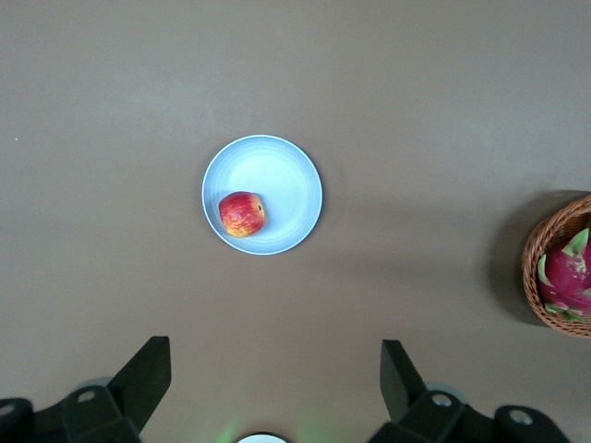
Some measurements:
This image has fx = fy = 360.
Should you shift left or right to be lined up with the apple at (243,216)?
left
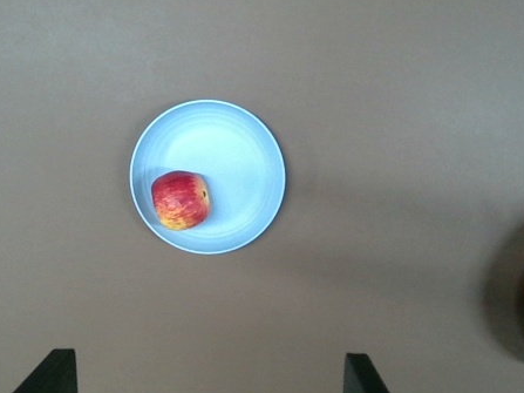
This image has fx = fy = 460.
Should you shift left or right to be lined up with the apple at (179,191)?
left
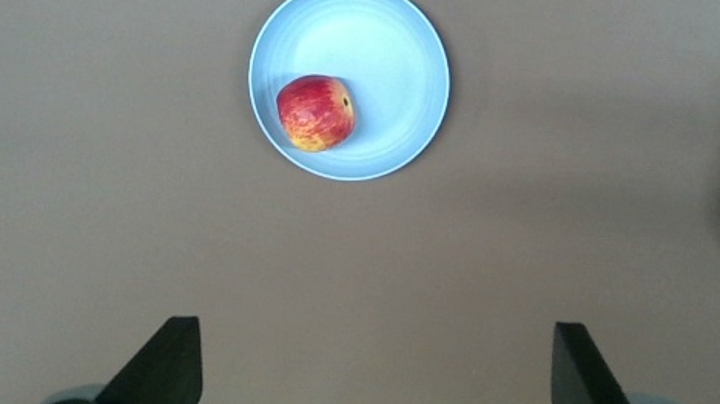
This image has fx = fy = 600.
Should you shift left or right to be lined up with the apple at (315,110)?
left
